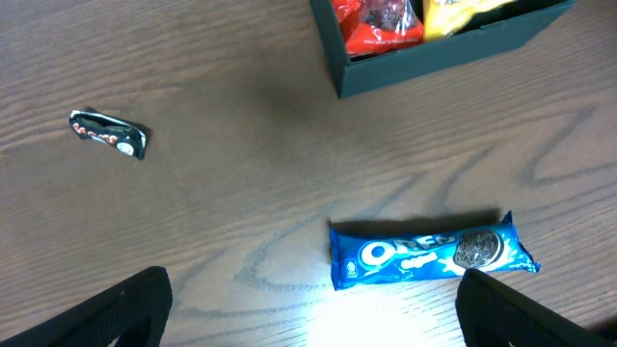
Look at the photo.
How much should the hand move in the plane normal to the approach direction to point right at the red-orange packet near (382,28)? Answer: Right 65 millimeters / up 66 millimeters.
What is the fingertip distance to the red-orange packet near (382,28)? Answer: 258 millimeters.
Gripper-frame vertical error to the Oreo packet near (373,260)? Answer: Down 120 millimeters.
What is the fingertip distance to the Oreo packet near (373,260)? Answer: 197 millimeters.
